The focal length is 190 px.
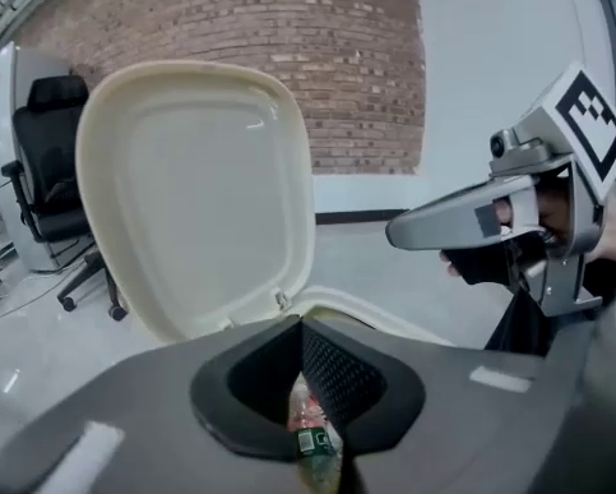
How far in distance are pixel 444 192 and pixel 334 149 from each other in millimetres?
784

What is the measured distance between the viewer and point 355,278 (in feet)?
2.893

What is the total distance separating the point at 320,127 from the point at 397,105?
566 mm

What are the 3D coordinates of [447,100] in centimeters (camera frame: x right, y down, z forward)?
(90.1, -89.1, 86.0)

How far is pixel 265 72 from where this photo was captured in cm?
83.3

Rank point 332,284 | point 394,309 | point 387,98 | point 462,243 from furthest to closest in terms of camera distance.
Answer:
point 387,98 → point 332,284 → point 394,309 → point 462,243

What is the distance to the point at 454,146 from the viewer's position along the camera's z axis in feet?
3.045

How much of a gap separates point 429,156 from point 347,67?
2.710 feet

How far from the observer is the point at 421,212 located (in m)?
0.121

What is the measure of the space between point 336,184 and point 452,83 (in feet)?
3.314

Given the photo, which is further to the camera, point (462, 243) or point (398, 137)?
point (398, 137)

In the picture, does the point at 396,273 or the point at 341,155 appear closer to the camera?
the point at 396,273

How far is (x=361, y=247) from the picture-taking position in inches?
43.72

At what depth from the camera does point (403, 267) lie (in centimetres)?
94.5

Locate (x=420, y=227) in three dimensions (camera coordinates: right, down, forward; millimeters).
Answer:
(78, -12, 123)

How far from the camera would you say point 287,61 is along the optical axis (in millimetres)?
818

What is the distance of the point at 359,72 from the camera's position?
895mm

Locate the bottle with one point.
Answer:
[310, 429]
